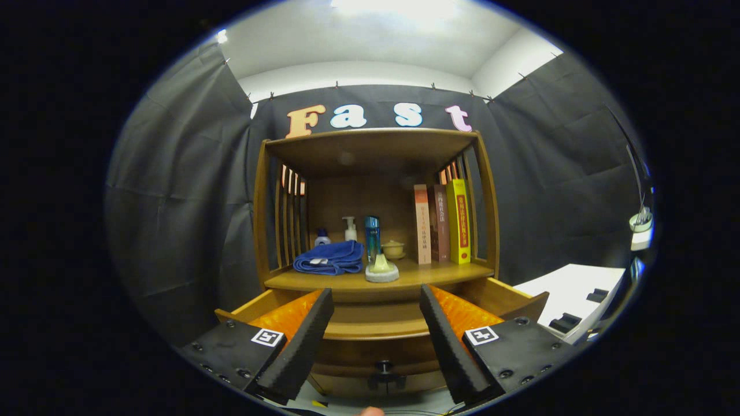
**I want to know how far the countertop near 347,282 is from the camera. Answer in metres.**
Its depth is about 0.414 metres.

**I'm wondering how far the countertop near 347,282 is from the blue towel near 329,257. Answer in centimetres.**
About 11.6 centimetres apart.

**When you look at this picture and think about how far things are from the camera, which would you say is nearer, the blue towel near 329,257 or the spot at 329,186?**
The blue towel near 329,257.

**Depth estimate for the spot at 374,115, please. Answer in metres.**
I'd estimate 1.137 metres.

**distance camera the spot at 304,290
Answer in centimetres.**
37.0 centimetres from the camera.

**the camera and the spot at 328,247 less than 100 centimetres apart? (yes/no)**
Yes.

